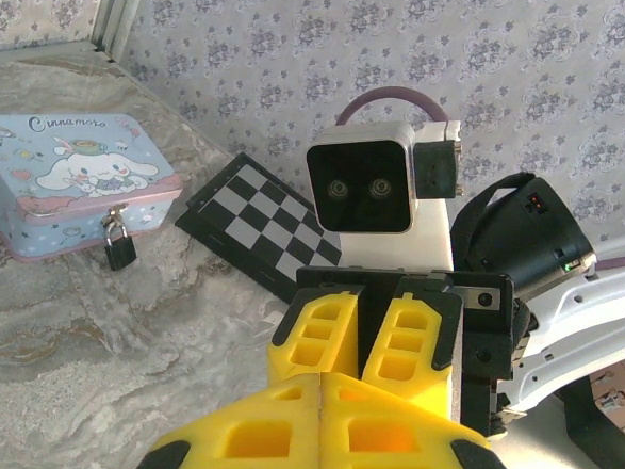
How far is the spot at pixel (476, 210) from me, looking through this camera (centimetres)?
25.3 centimetres
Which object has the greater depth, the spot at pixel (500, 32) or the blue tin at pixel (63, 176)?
The spot at pixel (500, 32)
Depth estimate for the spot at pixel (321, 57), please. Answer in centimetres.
67.6 centimetres
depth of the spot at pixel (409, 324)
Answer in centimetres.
15.2 centimetres
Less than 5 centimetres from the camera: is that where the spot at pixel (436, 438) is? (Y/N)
N
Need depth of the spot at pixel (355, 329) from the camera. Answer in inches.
6.4 inches
